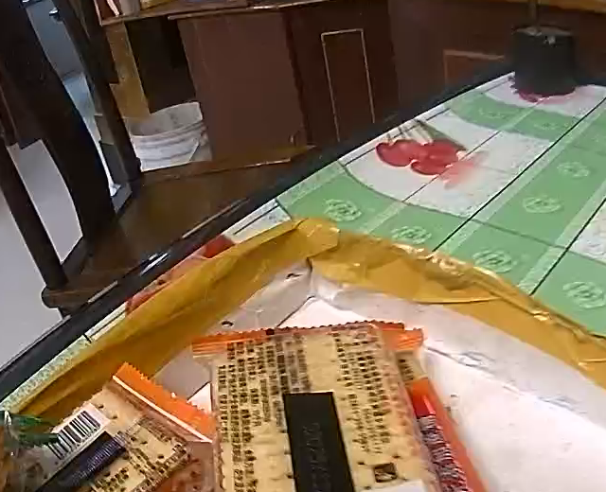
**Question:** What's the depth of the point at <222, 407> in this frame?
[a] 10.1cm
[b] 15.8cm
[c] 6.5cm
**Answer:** [b]

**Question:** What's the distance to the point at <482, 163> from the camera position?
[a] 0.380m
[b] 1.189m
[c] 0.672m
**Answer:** [a]

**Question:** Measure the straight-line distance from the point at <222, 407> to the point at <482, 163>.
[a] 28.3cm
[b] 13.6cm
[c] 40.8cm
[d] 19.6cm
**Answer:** [a]

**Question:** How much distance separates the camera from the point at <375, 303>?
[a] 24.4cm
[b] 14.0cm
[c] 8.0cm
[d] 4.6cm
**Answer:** [a]

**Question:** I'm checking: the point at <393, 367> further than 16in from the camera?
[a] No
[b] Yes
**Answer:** [a]

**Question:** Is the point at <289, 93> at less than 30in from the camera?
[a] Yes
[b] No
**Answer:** [b]

